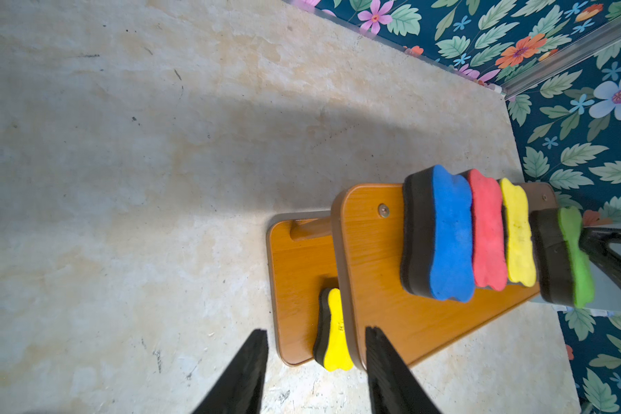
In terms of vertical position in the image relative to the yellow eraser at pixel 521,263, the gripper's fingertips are further down.
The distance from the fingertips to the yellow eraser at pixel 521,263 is 6.1 inches.
